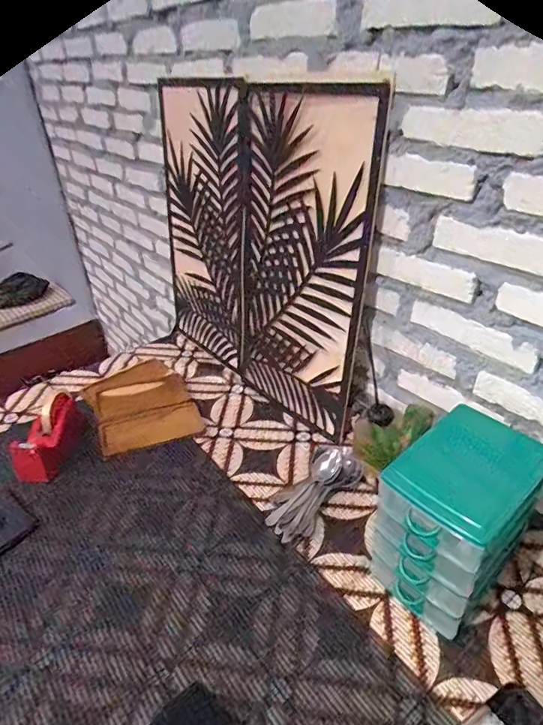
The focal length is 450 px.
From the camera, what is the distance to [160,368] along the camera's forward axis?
44.81 inches

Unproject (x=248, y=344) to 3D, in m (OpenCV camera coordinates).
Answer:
(-0.053, -0.043, 1.053)

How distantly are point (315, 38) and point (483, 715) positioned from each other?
867mm

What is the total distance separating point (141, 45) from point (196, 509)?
1.073 metres

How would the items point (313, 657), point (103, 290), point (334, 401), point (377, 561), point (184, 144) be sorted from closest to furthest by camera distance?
1. point (313, 657)
2. point (377, 561)
3. point (334, 401)
4. point (184, 144)
5. point (103, 290)

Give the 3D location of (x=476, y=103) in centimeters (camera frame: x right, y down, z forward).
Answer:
(23.7, -29.9, 52.1)

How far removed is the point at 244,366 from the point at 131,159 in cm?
94.7

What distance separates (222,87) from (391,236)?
44.6 cm

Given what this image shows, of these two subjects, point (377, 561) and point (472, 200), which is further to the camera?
point (377, 561)

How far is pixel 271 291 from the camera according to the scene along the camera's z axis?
0.918 m

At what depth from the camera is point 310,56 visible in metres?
0.668

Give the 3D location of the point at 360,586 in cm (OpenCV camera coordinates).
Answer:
(12.7, 32.1, 64.7)

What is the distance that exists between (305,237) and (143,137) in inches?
31.92

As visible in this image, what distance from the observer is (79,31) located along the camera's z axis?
1318 mm

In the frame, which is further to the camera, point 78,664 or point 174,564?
point 174,564

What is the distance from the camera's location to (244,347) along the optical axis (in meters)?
1.068

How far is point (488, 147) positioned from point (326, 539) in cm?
58.3

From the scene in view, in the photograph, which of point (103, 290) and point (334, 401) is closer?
point (334, 401)

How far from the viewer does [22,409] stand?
1.026 m

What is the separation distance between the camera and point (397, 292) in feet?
2.380

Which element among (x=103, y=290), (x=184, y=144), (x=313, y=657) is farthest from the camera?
(x=103, y=290)

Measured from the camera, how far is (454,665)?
55.7cm

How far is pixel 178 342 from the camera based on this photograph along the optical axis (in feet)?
4.049
